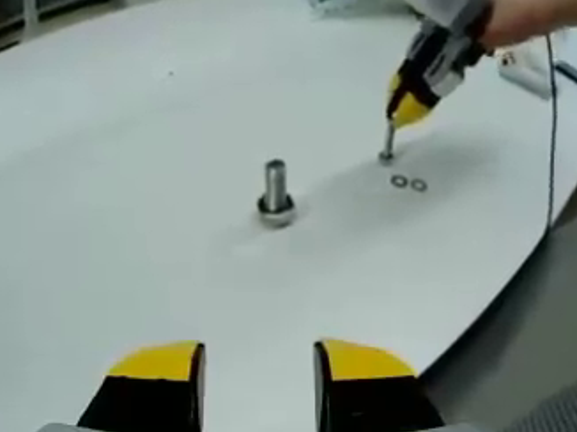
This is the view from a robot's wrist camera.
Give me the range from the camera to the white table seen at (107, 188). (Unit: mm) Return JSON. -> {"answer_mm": 406}
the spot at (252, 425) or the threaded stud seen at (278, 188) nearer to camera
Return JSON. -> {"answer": "spot at (252, 425)"}
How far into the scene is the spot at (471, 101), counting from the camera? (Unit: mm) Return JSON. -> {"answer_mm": 566}
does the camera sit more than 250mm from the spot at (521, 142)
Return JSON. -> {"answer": true}
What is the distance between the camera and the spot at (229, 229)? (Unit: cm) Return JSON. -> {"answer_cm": 37.1}
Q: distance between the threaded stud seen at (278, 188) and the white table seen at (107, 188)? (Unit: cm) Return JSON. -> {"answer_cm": 21.2}
